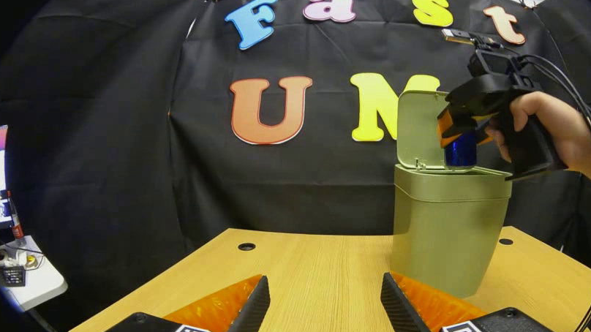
Checking: how far is the pale green desktop bin near (450,235) from my camera right now, in centimeters? Tell me briefly.
It's 30.0 cm away.
Checking: how far is the wooden table near (314,324) from my camera right now, in centimeters? Tell me briefly.
It's 30.6 cm away.
Checking: how far is the spot at pixel (134,151) from my camera right now, in centimeters? Tell me briefly.
It's 70.7 cm away.
Checking: how far is the spot at pixel (390,40) from my camera right now, in centimeters? Tell me briefly.
It's 81.9 cm away.
Checking: how far is the spot at pixel (339,186) from my camera right now, in centimeters? Tell me briefly.
It's 81.2 cm away.
Checking: how far is the spot at pixel (208,134) from my camera right now, in centimeters? Tell me briefly.
It's 86.5 cm away.
